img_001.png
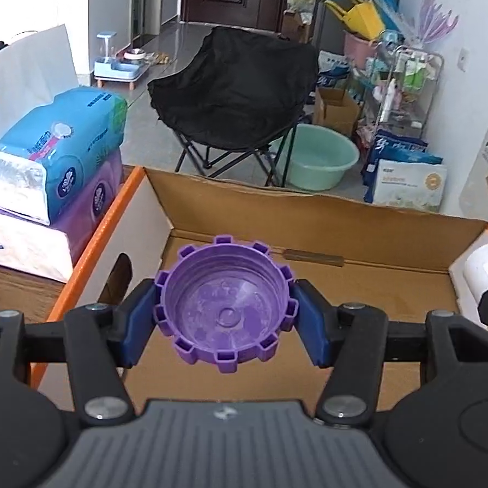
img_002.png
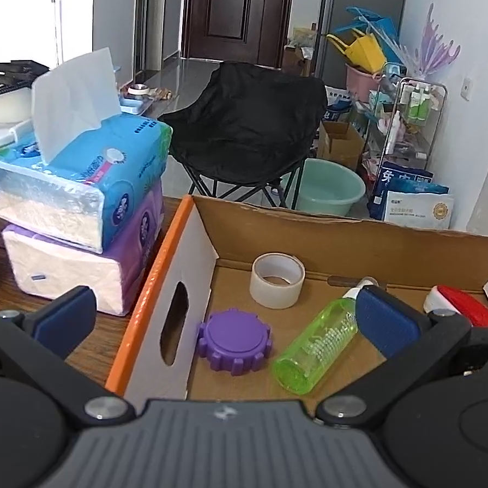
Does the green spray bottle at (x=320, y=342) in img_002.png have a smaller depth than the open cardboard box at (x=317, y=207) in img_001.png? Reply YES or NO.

YES

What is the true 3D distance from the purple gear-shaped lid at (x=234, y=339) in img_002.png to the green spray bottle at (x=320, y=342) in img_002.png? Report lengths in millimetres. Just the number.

60

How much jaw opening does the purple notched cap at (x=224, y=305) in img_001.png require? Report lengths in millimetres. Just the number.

47

